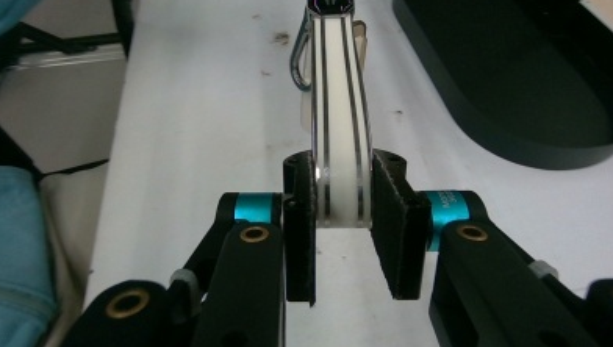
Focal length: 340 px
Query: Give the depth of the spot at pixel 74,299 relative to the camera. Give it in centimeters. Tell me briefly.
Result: Depth: 34.2 centimeters.
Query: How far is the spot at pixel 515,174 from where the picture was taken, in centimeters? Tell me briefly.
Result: Roughly 26.2 centimeters.
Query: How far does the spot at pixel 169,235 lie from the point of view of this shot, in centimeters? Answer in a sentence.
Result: I'd estimate 25.6 centimeters.
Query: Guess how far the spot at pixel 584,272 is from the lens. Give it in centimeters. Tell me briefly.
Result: 22.1 centimeters.
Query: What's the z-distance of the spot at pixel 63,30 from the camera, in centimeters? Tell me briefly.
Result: Roughly 128.6 centimeters.
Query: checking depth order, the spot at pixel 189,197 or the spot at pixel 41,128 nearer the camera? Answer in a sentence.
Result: The spot at pixel 189,197 is the nearer one.
